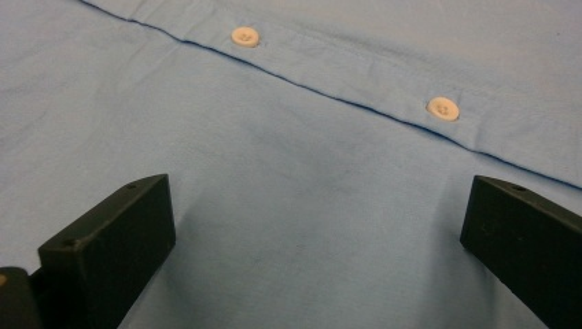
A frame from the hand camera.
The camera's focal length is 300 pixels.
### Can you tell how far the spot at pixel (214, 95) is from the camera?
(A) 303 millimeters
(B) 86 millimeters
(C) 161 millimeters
C

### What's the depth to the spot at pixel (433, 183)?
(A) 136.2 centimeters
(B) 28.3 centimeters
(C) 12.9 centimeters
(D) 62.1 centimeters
C

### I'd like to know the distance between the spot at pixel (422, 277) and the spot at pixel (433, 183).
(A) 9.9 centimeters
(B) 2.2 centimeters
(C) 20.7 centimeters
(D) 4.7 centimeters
D

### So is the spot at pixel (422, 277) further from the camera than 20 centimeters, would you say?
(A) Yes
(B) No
B

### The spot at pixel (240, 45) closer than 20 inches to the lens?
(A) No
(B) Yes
B

